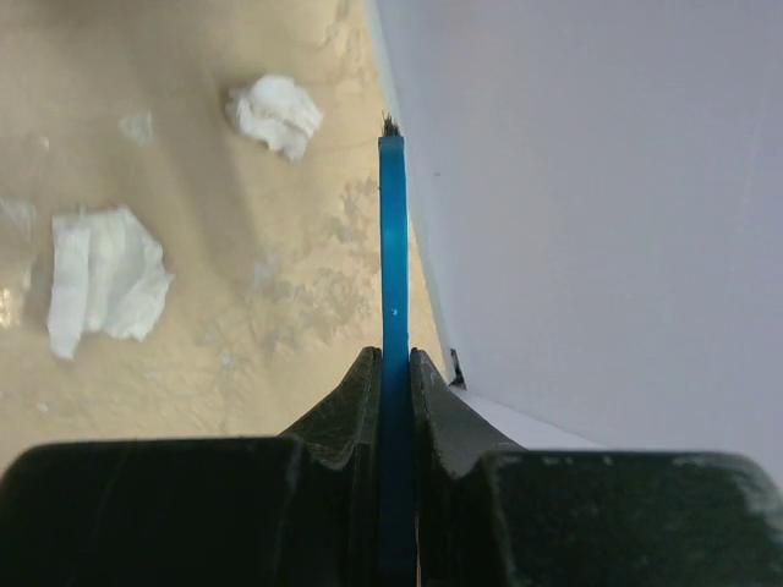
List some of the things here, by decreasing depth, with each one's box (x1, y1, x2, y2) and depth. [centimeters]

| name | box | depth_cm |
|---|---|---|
| crumpled white tissue | [225, 75, 323, 161] | 27.7 |
| crumpled white tissue | [46, 207, 173, 360] | 23.0 |

